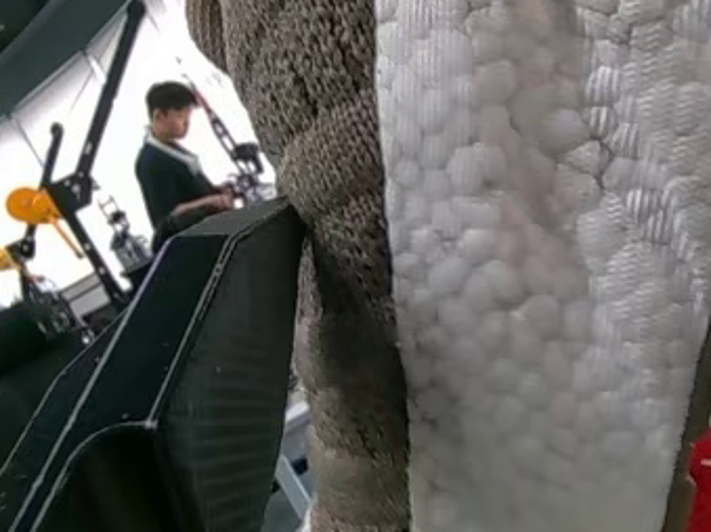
What's the distance from my viewpoint to the surface at (519, 361)?
8.6 cm.
Depth to the surface at (519, 176), please.
8.0 cm.
Find the distance between the surface at (340, 116) and the camera.
9.1 cm.
Find the distance between the surface at (435, 57) and the camera.
7.9 cm.
